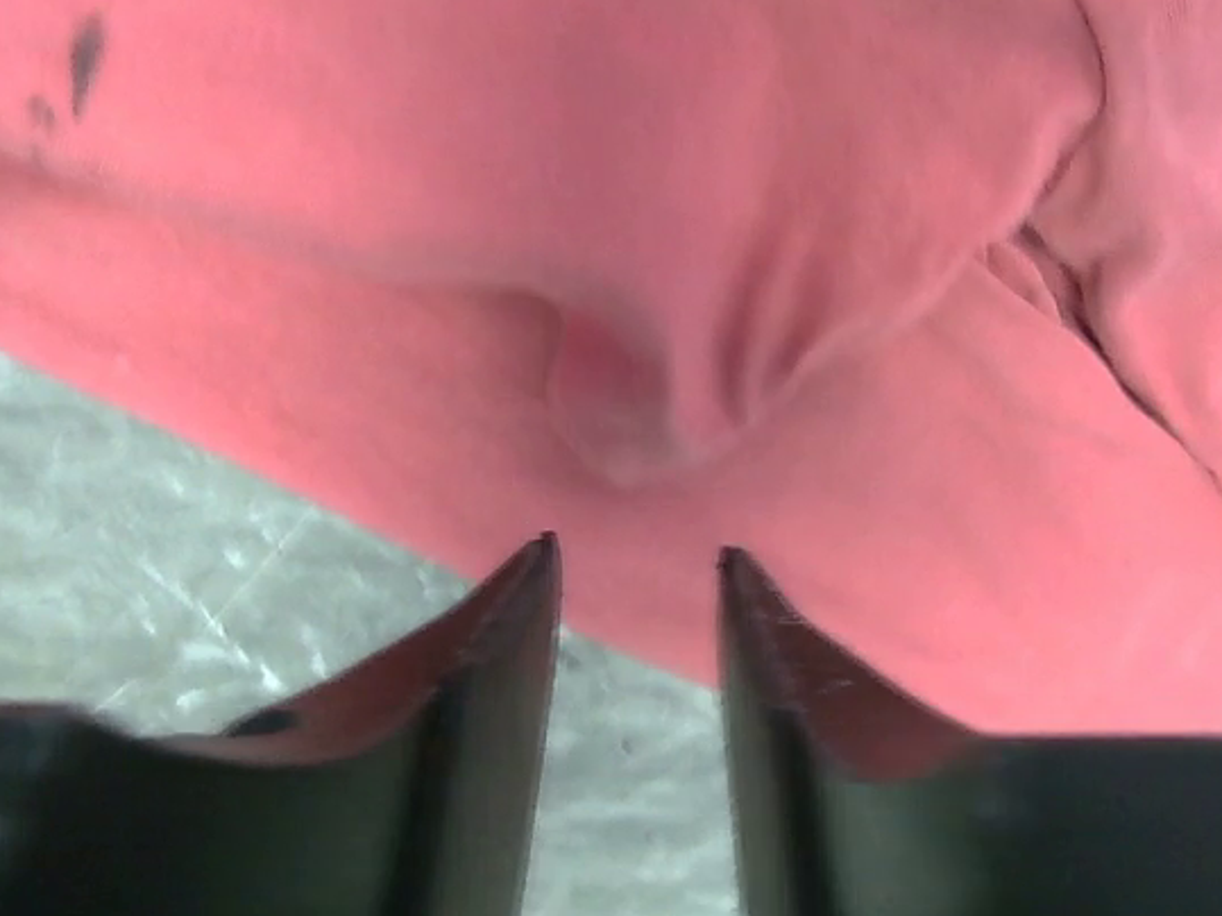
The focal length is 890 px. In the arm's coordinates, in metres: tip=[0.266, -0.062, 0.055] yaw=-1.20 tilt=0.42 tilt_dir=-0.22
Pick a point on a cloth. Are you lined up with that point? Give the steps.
Cloth: at (930, 257)
Spot straight below the gripper: (600, 449)
Error right in the image ≈ 0.061 m
Error up in the image ≈ 0.041 m
Image right, in the arm's axes = (cos(yaw), sin(yaw)) = (cos(-1.20), sin(-1.20)) = (0.362, -0.932)
Image up, in the arm's axes = (-sin(yaw), cos(yaw)) = (0.932, 0.362)
Move = error right · image right + error up · image up = 0.061 · (0.362, -0.932) + 0.041 · (0.932, 0.362) = (0.060, -0.042) m
New position = tip + move = (0.266, -0.062) + (0.060, -0.042) = (0.326, -0.104) m
Distance to move = √(0.060² + (-0.042)²) = 0.073 m
Lined up (within 0.02 m)? 0.073 ≥ 0.02, so no
